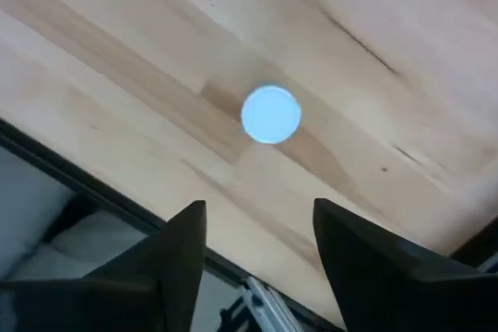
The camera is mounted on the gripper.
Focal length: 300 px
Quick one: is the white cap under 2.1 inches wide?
Yes.
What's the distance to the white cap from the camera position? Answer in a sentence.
The white cap is at a depth of 5.5 inches.
